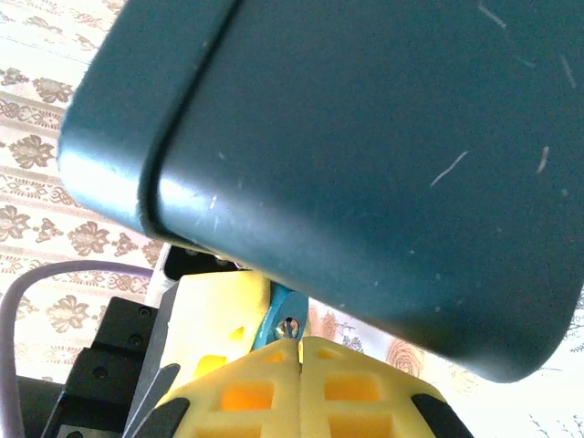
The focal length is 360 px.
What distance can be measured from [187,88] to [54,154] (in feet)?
2.564

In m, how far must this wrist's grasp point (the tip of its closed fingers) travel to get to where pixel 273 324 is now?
0.017

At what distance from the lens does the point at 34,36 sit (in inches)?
25.58

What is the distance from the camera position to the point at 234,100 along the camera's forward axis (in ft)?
0.184

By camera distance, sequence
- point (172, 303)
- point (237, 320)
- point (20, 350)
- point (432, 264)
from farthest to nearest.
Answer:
point (20, 350) → point (172, 303) → point (237, 320) → point (432, 264)

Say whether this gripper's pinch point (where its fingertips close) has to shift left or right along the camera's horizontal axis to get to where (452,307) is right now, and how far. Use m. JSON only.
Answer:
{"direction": "right", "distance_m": 0.023}

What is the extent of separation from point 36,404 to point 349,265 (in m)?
0.207

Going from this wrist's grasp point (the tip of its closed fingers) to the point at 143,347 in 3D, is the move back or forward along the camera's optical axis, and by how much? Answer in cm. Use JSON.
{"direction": "forward", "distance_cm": 6.2}

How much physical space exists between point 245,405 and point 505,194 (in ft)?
0.194

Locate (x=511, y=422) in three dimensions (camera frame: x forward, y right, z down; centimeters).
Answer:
(13.6, 8.4, 7.9)

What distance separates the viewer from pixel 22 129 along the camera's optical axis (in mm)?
675

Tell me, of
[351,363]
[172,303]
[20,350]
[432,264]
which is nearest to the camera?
[432,264]

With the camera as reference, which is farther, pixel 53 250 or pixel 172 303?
pixel 53 250

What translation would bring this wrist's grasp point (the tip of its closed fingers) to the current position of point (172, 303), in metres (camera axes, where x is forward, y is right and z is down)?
(0.042, -0.048, -0.003)

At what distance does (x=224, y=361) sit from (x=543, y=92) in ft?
0.338

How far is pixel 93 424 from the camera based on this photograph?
13.9cm

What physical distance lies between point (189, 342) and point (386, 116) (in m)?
0.090

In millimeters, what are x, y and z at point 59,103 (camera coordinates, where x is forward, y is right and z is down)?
(705, -470, -231)

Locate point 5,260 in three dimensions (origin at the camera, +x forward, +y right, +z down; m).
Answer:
(0.630, -0.516, 0.075)

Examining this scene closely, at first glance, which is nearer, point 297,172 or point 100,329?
point 297,172

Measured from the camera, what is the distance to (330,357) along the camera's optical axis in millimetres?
80

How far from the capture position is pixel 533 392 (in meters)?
0.131

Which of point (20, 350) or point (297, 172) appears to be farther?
point (20, 350)

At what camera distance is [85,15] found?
0.583 metres

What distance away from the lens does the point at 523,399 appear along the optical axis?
134mm

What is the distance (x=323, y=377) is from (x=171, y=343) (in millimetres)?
62

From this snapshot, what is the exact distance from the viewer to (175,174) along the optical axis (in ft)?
0.183
